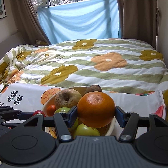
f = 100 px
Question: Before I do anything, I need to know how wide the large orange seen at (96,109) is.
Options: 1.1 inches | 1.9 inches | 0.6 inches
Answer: 1.9 inches

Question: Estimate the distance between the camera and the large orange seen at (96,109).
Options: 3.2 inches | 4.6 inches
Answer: 4.6 inches

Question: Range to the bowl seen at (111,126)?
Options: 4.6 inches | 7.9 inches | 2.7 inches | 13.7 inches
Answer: 7.9 inches

